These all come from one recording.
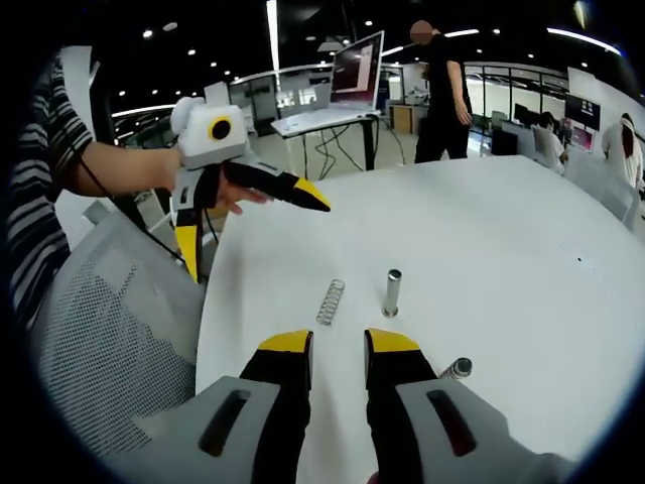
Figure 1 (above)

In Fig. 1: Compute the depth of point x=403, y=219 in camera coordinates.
Close to 33.8 cm.
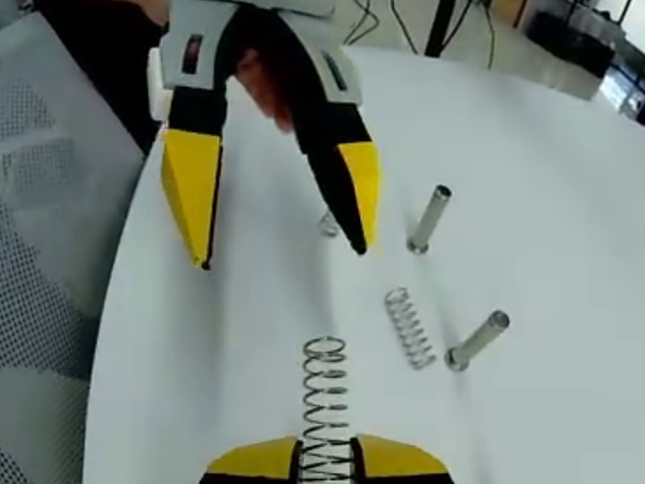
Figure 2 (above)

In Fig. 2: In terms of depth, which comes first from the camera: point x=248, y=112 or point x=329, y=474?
Closer: point x=329, y=474
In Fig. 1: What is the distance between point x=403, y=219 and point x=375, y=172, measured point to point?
Roughly 23.2 cm in a straight line.
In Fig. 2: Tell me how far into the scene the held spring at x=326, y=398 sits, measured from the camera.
It's roughly 19.4 cm from the lens.
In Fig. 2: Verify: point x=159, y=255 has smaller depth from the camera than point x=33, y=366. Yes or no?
No
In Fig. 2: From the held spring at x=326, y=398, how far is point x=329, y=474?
Looks like 9.3 cm.
